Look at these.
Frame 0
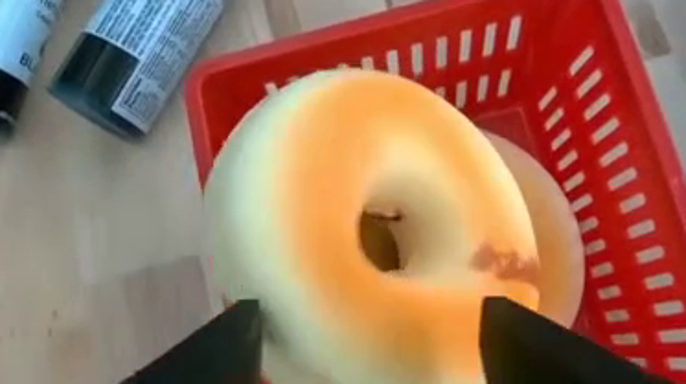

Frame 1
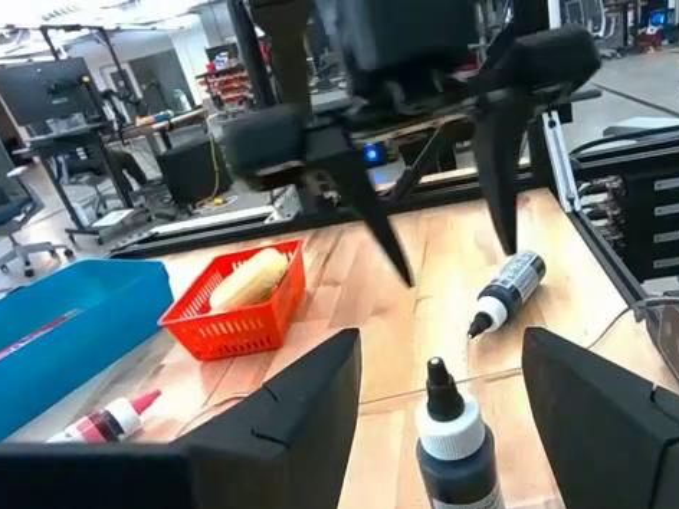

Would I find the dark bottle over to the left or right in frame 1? right
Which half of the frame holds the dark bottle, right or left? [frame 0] left
